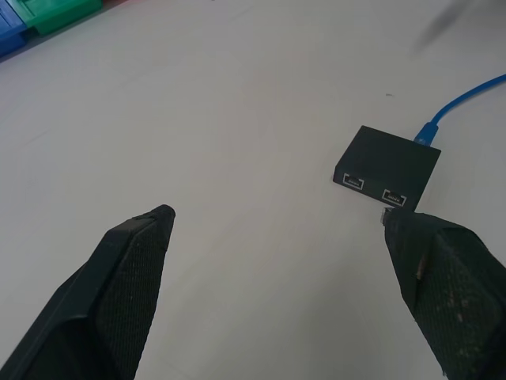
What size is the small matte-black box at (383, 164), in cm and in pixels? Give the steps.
True span ≈ 5.2 cm
Endpoints: (346, 149), (426, 182)
Span in the image = √((426 - 346)² + (182 - 149)²) = 87 px
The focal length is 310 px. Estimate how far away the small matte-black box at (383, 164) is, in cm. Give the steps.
Depth = focal length · true span / span in the image = 310 · 5.2 / 87 = 18.5 cm
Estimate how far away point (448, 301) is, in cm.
6.7
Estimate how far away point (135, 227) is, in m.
0.077
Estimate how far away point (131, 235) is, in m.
0.072
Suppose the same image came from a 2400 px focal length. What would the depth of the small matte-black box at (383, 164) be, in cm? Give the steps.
Depth = focal length · true span / span in the image = 2400 · 5.2 / 87 = 143.4 cm
